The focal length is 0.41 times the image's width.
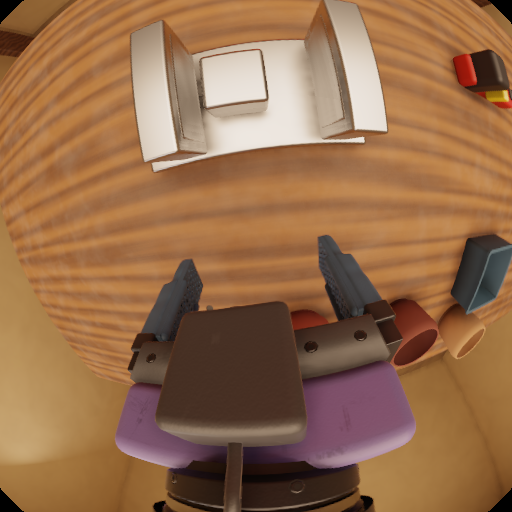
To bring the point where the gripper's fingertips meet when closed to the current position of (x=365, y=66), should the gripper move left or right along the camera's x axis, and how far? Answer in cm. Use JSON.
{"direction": "right", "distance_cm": 6.8}

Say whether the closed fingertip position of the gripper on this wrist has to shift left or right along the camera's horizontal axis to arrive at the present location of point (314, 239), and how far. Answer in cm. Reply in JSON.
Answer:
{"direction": "right", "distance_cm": 6.8}

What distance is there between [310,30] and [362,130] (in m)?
0.111

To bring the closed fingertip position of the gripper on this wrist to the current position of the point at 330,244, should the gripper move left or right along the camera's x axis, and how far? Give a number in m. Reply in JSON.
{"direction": "right", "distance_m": 0.049}

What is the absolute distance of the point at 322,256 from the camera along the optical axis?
13.9 cm

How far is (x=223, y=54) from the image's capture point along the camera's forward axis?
0.338 feet

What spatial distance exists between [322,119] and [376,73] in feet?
0.222

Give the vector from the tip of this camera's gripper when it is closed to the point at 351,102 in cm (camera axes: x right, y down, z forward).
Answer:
(5.7, -9.7, -6.6)

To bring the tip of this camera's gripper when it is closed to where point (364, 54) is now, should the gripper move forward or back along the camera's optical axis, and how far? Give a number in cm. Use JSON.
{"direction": "back", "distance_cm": 8.4}

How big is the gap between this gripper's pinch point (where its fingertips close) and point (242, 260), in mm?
94

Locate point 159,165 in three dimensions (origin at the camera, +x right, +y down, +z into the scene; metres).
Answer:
(-0.097, -0.091, 0.180)

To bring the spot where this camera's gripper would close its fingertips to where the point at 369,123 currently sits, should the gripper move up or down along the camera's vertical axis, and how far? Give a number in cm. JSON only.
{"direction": "up", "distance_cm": 8.7}

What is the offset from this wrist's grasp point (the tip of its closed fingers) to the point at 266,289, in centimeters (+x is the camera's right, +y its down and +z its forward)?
(1.3, 3.9, 11.1)

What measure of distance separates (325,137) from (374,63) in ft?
0.268

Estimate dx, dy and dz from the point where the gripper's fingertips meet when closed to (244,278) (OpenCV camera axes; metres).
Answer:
(-0.015, 0.023, 0.104)

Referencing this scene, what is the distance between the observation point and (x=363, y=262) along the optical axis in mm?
248

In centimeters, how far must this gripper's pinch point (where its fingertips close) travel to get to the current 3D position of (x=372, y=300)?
9.2

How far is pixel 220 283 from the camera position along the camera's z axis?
26.6 cm

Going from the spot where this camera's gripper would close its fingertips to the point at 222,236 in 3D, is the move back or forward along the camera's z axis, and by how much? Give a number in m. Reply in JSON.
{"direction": "forward", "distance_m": 0.079}

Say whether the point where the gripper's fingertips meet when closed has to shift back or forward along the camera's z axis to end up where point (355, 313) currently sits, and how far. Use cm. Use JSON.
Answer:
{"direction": "back", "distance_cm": 7.4}
